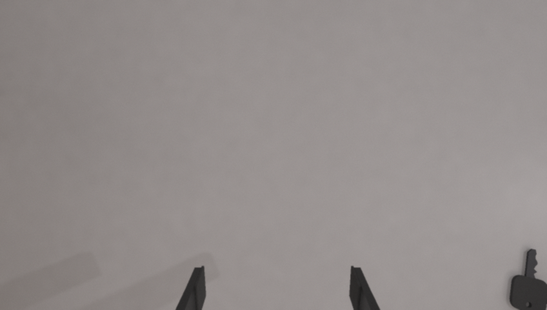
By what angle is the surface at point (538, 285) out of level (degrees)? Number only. 0
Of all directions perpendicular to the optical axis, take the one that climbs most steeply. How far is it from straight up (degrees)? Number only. 81
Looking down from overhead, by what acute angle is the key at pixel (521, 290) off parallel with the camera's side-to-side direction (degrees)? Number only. 78
